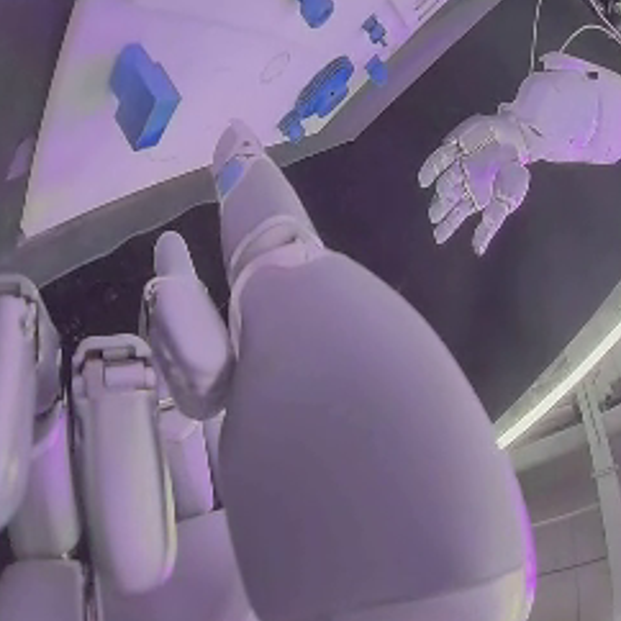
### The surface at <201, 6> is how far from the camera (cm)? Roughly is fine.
9 cm.

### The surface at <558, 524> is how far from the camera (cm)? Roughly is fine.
229 cm.

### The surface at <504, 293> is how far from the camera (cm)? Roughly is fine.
116 cm.

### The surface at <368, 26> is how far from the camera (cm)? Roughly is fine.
24 cm.

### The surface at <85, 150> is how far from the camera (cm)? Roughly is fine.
12 cm.

